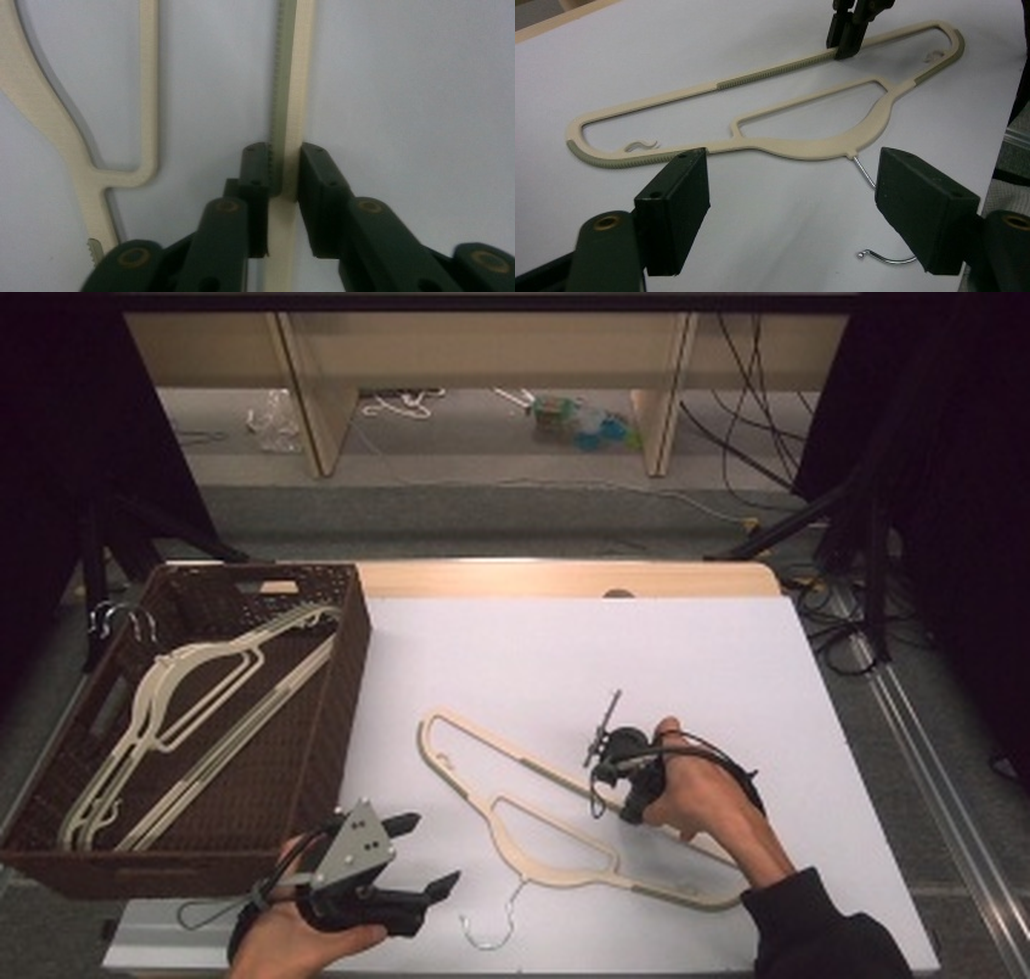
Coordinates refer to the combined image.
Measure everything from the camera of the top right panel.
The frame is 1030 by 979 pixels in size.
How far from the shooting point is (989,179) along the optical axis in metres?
0.189

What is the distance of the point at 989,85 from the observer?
25.4cm

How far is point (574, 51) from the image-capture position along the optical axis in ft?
0.975

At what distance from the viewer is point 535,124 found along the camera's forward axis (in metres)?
0.228

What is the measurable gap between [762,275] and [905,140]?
151 millimetres

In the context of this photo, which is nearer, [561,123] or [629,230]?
[629,230]

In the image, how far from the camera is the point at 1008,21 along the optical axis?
0.326m

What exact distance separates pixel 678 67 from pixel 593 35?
13.8 cm

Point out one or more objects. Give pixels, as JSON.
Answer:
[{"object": "hanger", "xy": [801, 146]}]

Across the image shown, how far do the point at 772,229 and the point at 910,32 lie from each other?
29.1 cm

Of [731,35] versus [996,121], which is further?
[731,35]

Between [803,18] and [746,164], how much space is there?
0.772 feet

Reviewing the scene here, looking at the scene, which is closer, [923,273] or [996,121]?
[923,273]

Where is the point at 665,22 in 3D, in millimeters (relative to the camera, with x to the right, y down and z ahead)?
(-138, -159, 337)

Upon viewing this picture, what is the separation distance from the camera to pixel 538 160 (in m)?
0.204

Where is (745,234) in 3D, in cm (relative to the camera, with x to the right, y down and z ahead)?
(-1.7, 5.5, 16.6)

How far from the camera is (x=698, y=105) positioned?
24.0 centimetres

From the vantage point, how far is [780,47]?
29.8cm
